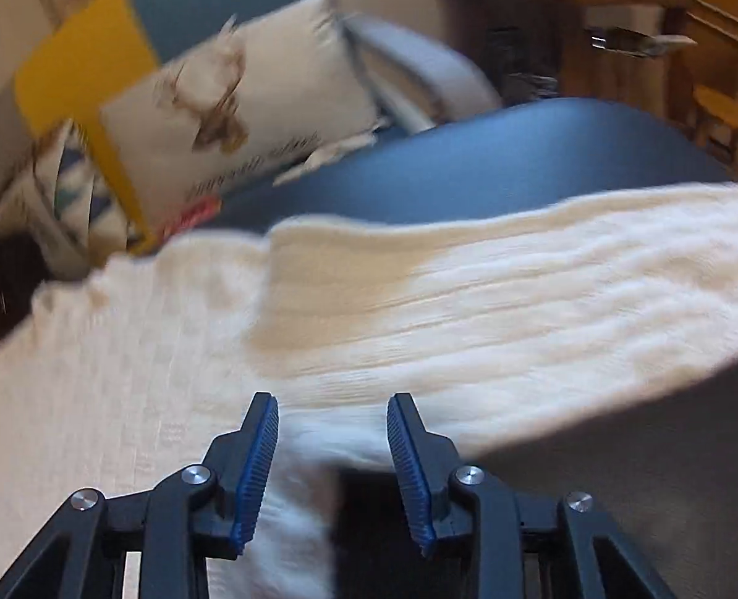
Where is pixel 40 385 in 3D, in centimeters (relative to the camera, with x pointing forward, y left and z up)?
(24.2, 29.3, -7.9)

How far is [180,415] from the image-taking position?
0.187 m

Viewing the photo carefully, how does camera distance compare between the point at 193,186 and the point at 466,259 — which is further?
the point at 193,186

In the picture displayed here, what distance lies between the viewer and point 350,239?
0.208 metres

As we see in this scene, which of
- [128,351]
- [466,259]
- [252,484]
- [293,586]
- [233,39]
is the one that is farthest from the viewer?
[233,39]

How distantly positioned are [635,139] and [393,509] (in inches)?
11.80

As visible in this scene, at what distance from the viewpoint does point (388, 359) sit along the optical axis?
0.172 metres

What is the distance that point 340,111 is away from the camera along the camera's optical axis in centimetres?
63.1

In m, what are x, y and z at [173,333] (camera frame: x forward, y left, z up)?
(0.225, 0.127, -0.023)

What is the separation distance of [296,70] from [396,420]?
0.654 metres

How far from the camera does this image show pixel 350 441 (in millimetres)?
154

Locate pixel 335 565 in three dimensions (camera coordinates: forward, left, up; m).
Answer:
(0.126, 0.011, -0.107)

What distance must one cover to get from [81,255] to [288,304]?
768mm

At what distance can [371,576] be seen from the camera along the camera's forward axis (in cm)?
12.1

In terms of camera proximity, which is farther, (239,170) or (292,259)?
(239,170)

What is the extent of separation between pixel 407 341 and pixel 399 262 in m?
0.048

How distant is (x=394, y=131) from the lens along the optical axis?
67.1 centimetres

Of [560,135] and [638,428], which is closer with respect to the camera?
[638,428]

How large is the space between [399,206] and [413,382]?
0.122m

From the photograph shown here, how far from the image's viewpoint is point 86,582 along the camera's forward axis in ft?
0.125

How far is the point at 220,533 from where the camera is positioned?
62mm

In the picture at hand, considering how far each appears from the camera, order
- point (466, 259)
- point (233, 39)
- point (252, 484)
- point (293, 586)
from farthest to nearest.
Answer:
point (233, 39) → point (466, 259) → point (293, 586) → point (252, 484)

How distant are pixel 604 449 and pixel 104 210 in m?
0.885
